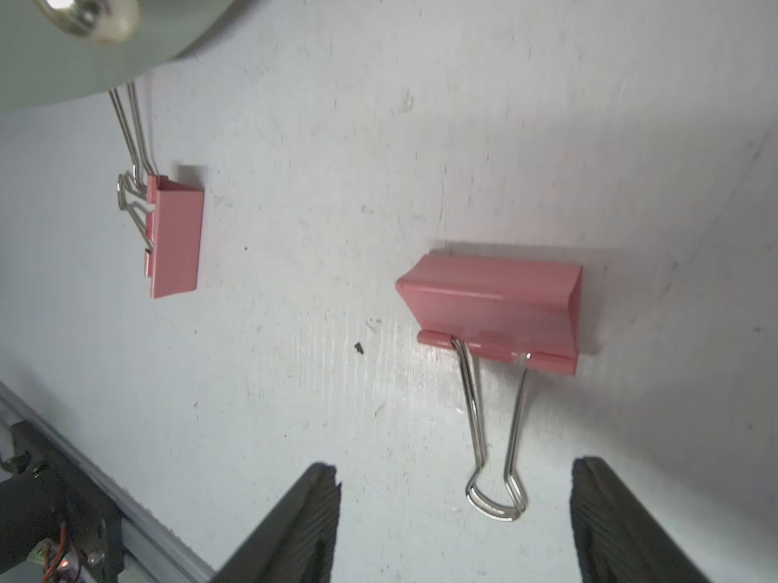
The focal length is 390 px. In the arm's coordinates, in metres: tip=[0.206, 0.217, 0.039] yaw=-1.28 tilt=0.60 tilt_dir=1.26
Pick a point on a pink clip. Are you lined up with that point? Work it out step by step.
Pink clip: pixel (495, 305)
Where the gripper would land if lowered vertically: (484, 409)
Offset right in the image ~ 0.008 m
Offset up in the image ~ 0.036 m
Image right, in the arm's axes = (cos(yaw), sin(yaw)) = (cos(-1.28), sin(-1.28)) = (0.287, -0.958)
Image up, in the arm's axes = (-sin(yaw), cos(yaw)) = (0.958, 0.287)
Move = offset right * image right + offset up * image up = 0.008 * (0.287, -0.958) + 0.036 * (0.958, 0.287) = (0.037, 0.003) m
Target = tip + move = (0.206, 0.217) + (0.037, 0.003) = (0.243, 0.220) m
Length of the move = sqrt(0.037**2 + 0.003**2) = 0.037 m
Lined up (within 0.02 m)? 0.037 >= 0.02, so no
